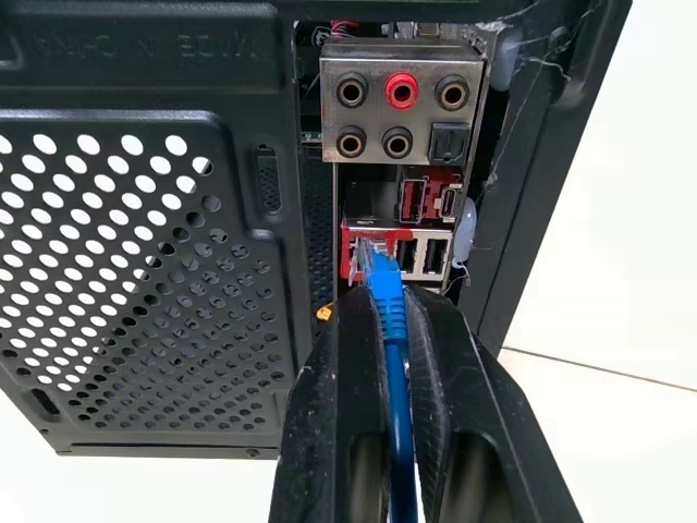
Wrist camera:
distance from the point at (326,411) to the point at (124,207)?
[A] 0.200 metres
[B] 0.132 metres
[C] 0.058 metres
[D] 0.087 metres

D

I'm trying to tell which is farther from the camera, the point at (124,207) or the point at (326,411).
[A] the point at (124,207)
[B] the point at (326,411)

A

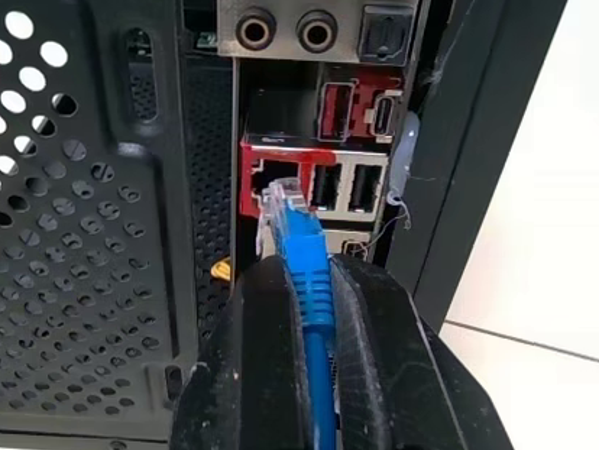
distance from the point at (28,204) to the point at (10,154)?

0.014 metres

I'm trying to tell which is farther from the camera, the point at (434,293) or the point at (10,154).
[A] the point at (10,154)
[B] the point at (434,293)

B

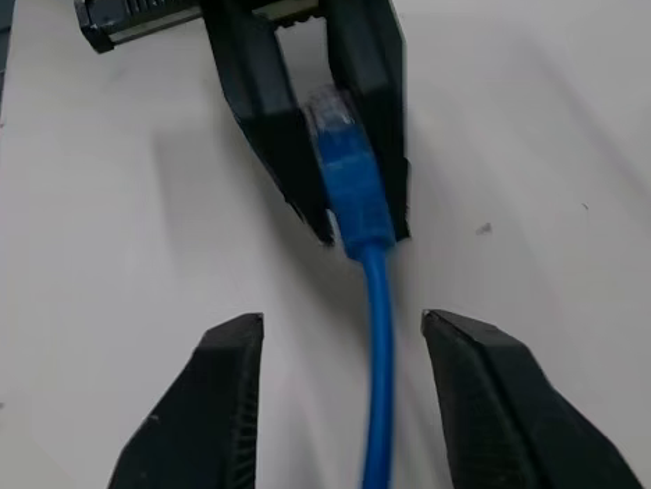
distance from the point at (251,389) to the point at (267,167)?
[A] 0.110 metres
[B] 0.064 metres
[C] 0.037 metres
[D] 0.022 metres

B

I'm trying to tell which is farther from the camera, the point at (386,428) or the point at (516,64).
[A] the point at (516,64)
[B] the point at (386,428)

A

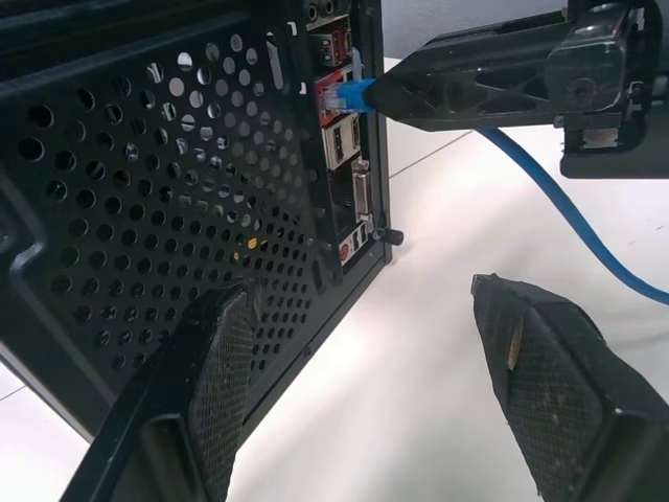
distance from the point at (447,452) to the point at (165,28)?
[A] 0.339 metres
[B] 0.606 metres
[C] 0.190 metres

C

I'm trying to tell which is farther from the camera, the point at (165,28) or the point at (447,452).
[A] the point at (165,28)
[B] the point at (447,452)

B

